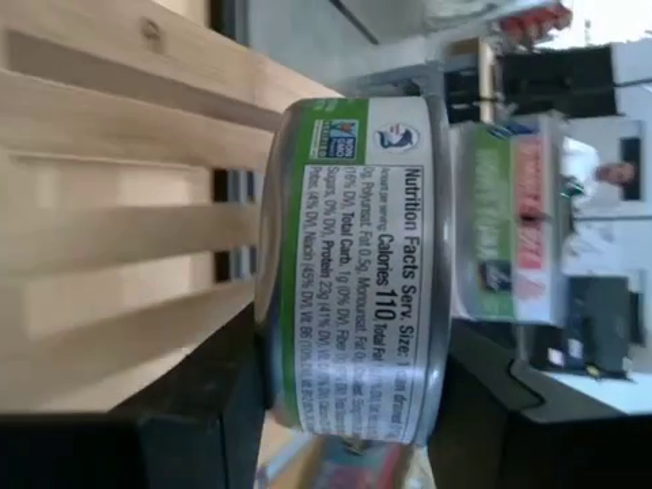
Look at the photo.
Looking through the camera, pixel (x=614, y=363) is about 287 cm away.
Depth-wise, of pixel (x=618, y=178) and pixel (x=94, y=50), the nearer is pixel (x=94, y=50).
Pixel (x=644, y=41) is at a depth of 357 cm.
Measured from the camera, pixel (x=118, y=63) is 11 cm away.
The 3D distance between pixel (x=94, y=50) and pixel (x=618, y=178) comes to 415 cm.
